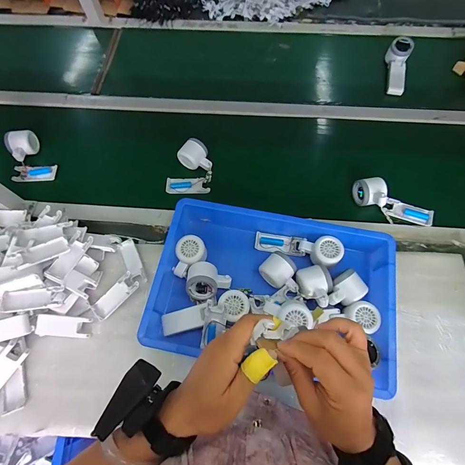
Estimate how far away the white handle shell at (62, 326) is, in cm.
56.5
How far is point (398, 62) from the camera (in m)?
0.788
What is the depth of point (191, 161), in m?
0.683
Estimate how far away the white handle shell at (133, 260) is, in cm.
62.2
